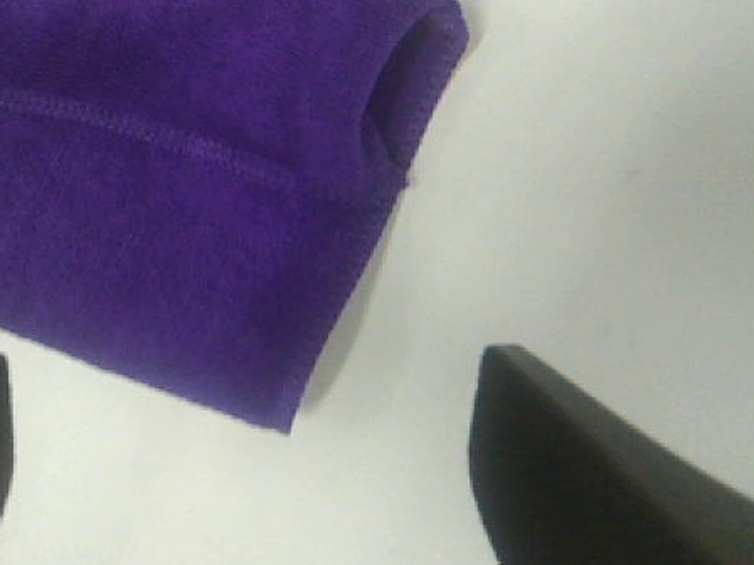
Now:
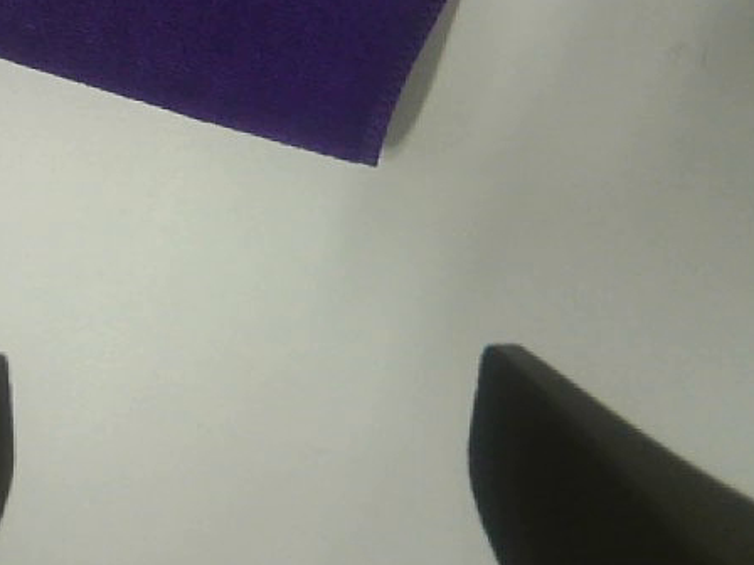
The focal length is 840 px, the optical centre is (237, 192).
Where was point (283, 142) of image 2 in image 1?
[189, 401]
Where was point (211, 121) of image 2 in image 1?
[111, 373]
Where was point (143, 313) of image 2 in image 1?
out of view
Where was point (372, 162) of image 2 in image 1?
[285, 431]
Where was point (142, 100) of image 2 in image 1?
[36, 343]
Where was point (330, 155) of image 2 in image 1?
[239, 420]
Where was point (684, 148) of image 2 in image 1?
hidden
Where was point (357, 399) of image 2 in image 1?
out of view
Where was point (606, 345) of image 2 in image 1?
out of view
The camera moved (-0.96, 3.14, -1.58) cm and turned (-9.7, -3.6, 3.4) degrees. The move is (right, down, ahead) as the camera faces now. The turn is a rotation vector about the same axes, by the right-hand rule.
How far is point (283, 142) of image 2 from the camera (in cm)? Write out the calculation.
Same point in image 1: (189, 401)
Lens distortion: small
With the camera's turn undone = (189, 401) rotated by (9.7, 3.6, -3.4) degrees = (250, 255)
Disparity in y = 255 - 142 = 113 px
Pixels from centre = 255 - 192 = 63 px
Depth = (focal length * move down - pixels from centre * move ahead) / disparity = (840 * 3.14 - 63 * (-1.58)) / 113 = (2637.6 - (-99.54)) / 113 = 2737.14 / 113 = 24.2 cm
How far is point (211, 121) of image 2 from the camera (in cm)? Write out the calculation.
Same point in image 1: (111, 373)
Lens distortion: small
With the camera's turn undone = (111, 373) rotated by (9.7, 3.6, -3.4) degrees = (173, 233)
Disparity in y = 233 - 121 = 112 px
Pixels from centre = 233 - 192 = 41 px
Depth = (focal length * move down - pixels from centre * move ahead) / disparity = (840 * 3.14 - 41 * (-1.58)) / 112 = (2637.6 - (-64.78)) / 112 = 2702.38 / 112 = 24.1 cm
